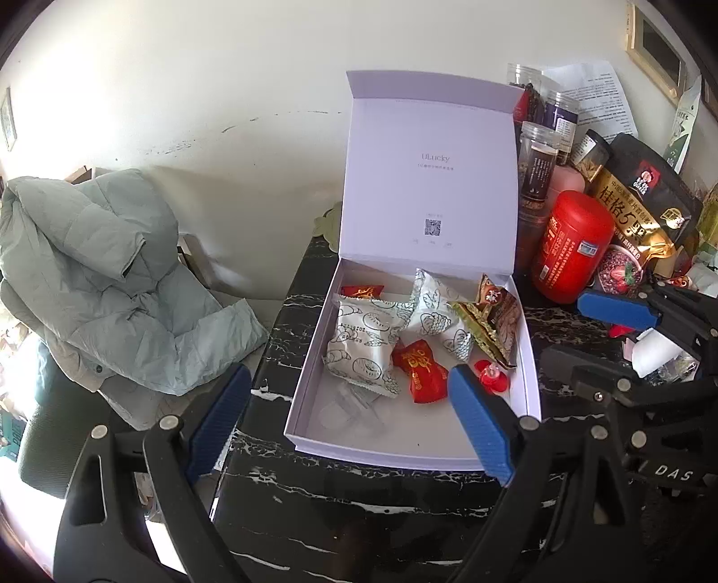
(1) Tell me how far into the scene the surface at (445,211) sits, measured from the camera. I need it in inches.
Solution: 12.3 in.
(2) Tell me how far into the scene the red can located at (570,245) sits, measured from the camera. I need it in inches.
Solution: 10.8 in.
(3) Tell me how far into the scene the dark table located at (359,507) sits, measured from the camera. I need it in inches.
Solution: 7.6 in.
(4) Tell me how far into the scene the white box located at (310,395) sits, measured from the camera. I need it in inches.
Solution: 10.1 in.
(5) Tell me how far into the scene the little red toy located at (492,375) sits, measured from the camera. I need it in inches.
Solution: 9.7 in.
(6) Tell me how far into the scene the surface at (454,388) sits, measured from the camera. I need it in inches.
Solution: 4.1 in.
